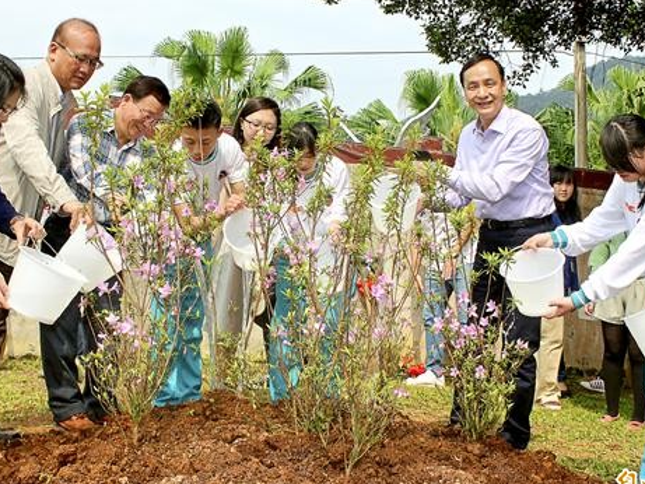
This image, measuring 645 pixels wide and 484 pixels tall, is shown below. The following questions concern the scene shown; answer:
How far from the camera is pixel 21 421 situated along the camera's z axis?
512 cm

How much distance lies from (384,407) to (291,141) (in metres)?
1.71

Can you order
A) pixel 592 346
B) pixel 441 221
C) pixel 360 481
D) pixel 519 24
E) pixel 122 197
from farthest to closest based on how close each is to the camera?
pixel 519 24, pixel 592 346, pixel 441 221, pixel 122 197, pixel 360 481

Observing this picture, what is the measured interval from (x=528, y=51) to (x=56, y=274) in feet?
25.6

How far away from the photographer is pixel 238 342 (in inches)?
169

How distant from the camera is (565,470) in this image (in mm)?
3595

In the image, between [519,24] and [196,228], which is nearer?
[196,228]

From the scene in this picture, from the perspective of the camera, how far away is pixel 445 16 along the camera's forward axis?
10.0 meters

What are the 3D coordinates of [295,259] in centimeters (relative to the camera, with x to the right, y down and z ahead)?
(-10, 7, 354)

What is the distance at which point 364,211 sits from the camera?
3487mm

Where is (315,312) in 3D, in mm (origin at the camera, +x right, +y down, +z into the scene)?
(-26, 268, 3568)

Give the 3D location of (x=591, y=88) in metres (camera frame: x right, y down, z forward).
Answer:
(5.61, -3.20, 19.61)

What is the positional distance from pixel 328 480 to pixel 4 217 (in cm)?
183

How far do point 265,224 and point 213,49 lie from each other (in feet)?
42.7

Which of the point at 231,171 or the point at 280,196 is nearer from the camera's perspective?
the point at 280,196

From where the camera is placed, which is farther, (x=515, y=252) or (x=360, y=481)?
(x=515, y=252)

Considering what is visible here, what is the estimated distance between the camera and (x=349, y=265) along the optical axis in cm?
356

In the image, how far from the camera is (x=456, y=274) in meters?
7.04

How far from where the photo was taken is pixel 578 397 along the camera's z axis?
7.10 m

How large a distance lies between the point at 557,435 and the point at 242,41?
12003mm

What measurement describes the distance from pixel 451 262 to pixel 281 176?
0.78m

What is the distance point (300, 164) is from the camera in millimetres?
4492

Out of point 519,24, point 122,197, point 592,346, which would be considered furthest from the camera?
point 519,24
